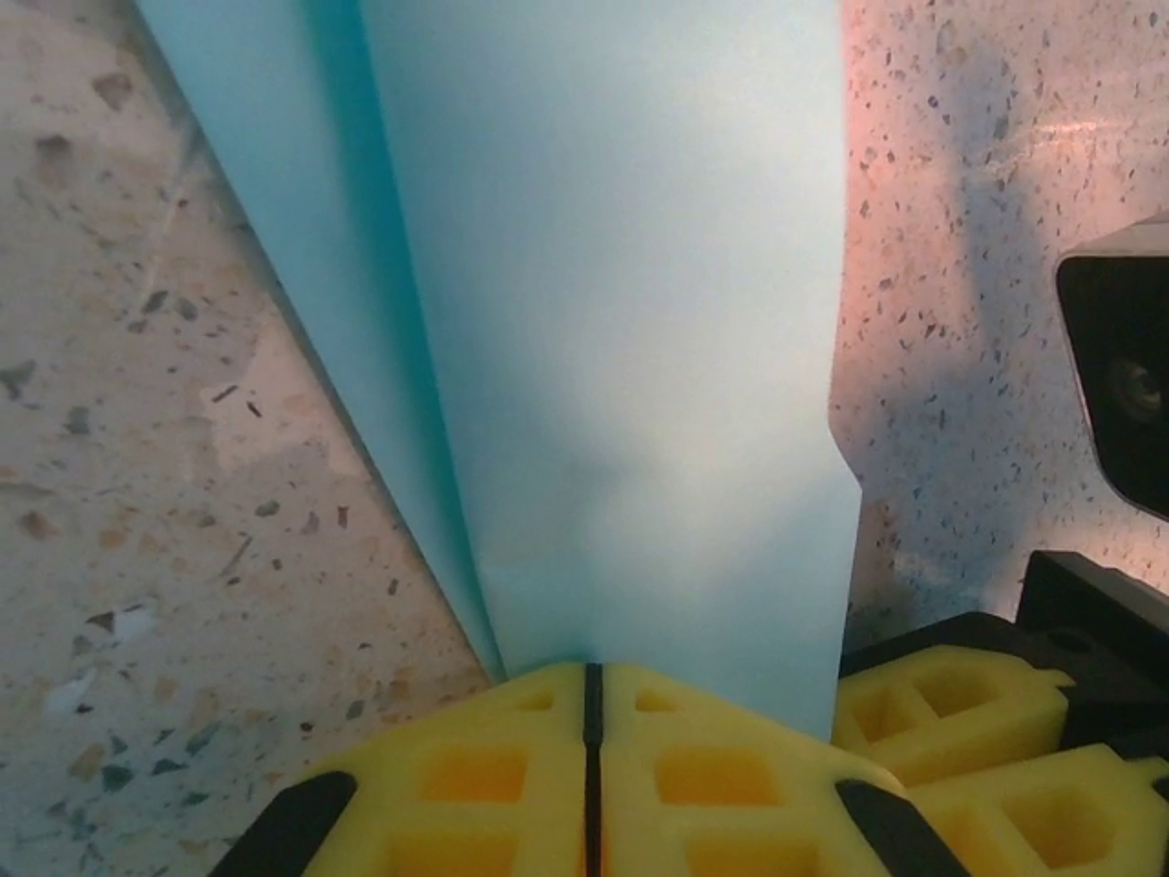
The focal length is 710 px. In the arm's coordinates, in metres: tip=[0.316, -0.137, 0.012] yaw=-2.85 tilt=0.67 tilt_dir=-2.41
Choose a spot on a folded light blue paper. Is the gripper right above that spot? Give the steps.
Folded light blue paper: at (621, 329)
Spot straight below the gripper: (572, 681)
Gap right in the image ≈ 0.005 m
Gap up in the image ≈ 0.048 m
Image right, in the arm's axes = (cos(yaw), sin(yaw)) = (cos(-2.85), sin(-2.85)) = (-0.958, -0.287)
Image up, in the arm's axes = (-sin(yaw), cos(yaw)) = (0.287, -0.958)
Move = gap right · image right + gap up · image up = 0.005 · (-0.958, -0.287) + 0.048 · (0.287, -0.958) = (0.009, -0.047) m
New position = tip + move = (0.316, -0.137) + (0.009, -0.047) = (0.325, -0.184) m
Distance to move = √(0.009² + (-0.047)²) = 0.048 m
Lined up (within 0.02 m)? 0.048 ≥ 0.02, so no
